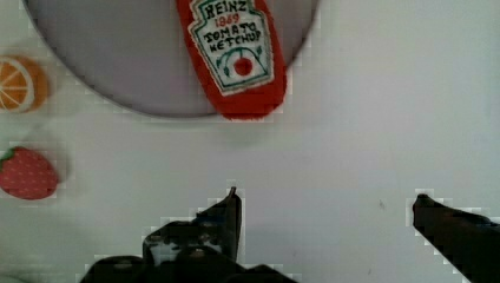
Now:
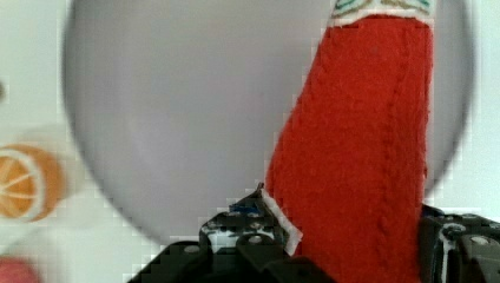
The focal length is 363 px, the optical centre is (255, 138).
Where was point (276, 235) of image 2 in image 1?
on the gripper
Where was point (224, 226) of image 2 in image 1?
on the gripper
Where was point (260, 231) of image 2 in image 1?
on the gripper
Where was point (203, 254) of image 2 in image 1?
on the gripper
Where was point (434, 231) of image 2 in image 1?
on the gripper
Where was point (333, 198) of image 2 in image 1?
out of view
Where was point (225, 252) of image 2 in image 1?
on the gripper
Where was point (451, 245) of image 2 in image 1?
on the gripper
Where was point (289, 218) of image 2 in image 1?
moved
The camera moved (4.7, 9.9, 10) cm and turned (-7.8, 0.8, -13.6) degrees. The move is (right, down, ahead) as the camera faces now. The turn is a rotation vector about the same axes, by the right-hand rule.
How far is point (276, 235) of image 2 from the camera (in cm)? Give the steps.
Match in image 1: it moves with the camera, so can't triangulate
Depth by eye ≈ 11.7 cm
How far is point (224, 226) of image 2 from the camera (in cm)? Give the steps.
Match in image 1: it moves with the camera, so can't triangulate
Depth by eye ≈ 11.7 cm
